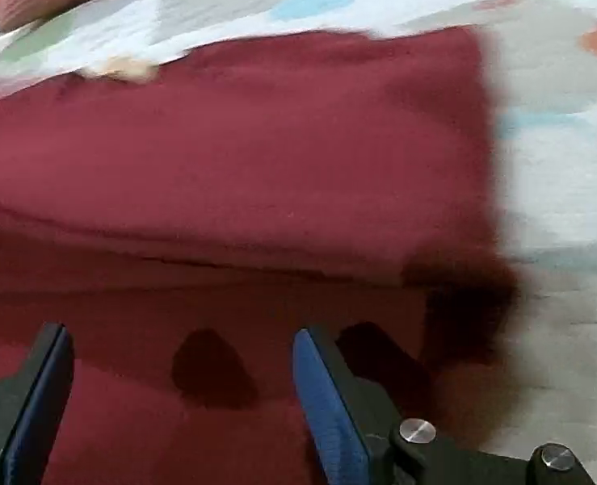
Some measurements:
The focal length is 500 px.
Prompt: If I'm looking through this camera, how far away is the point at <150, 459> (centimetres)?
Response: about 13.9 centimetres

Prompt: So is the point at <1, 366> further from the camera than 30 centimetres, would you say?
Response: no

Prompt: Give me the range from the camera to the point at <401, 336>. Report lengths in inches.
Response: about 6.3 inches

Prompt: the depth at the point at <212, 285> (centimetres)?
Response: about 18.0 centimetres

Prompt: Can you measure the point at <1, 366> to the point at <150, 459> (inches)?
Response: about 3.1 inches

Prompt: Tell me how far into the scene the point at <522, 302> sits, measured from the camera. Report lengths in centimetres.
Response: about 16.2 centimetres

